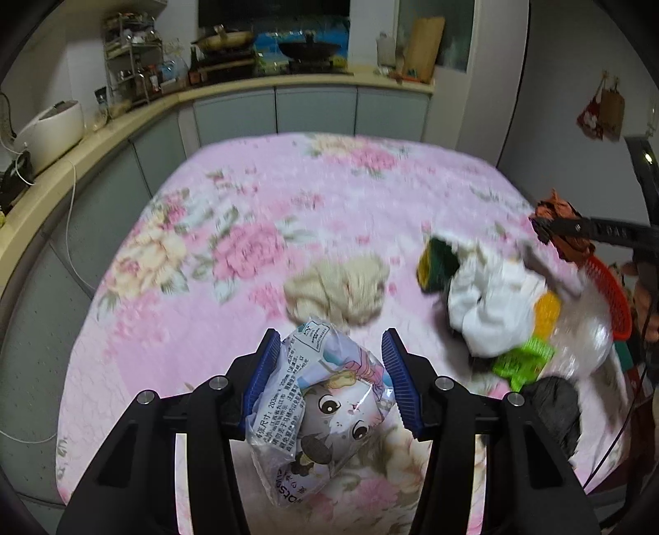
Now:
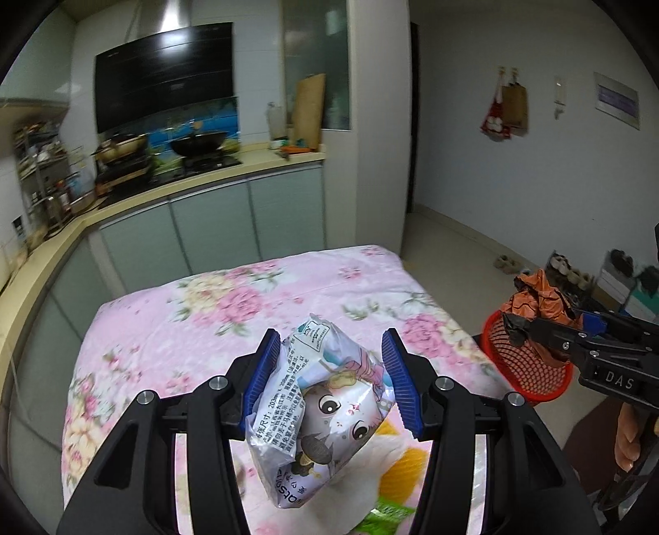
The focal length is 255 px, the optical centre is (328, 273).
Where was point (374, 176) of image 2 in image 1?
[479, 121]
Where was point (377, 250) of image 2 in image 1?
[489, 166]
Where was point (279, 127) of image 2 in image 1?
[389, 56]
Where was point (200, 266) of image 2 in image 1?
hidden
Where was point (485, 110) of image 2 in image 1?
[584, 105]
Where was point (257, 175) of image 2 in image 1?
[367, 89]
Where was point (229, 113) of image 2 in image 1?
[340, 32]
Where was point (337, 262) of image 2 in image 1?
[458, 161]
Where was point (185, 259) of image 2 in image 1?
hidden
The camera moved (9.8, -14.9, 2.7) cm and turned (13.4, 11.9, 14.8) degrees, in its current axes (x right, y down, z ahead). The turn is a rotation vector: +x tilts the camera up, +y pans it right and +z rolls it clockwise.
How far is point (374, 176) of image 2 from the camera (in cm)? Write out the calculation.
Match in image 1: (479, 121)
Lens distortion: too large to triangulate
Depth ≈ 104.3 cm
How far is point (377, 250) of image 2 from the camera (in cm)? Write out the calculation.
Match in image 1: (489, 166)
Lens distortion: too large to triangulate
Depth ≈ 55.3 cm
